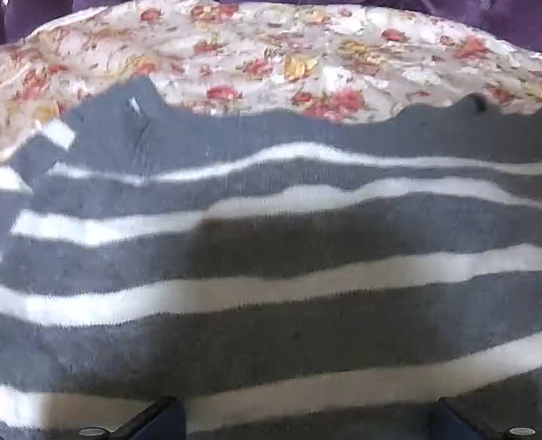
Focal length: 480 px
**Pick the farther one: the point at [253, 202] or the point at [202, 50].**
Looks like the point at [202, 50].

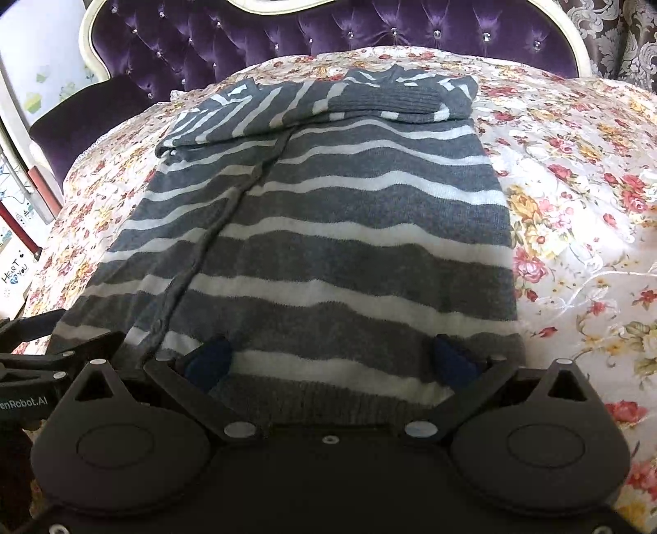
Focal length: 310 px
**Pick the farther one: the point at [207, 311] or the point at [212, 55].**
Looks like the point at [212, 55].

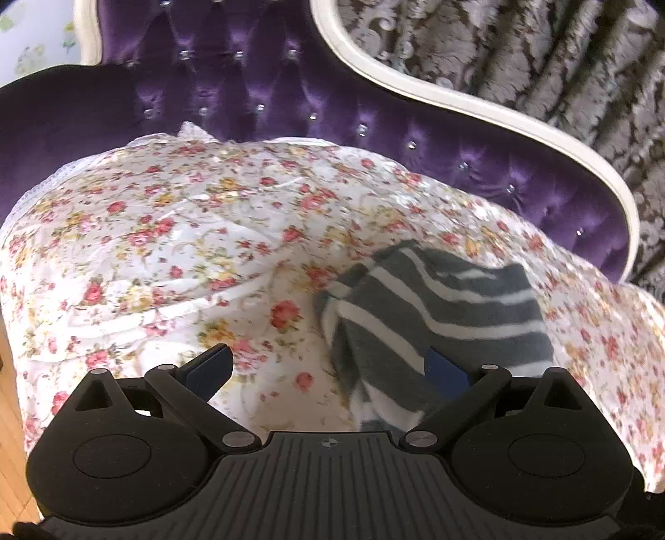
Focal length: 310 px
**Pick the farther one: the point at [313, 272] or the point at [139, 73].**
Looks like the point at [139, 73].

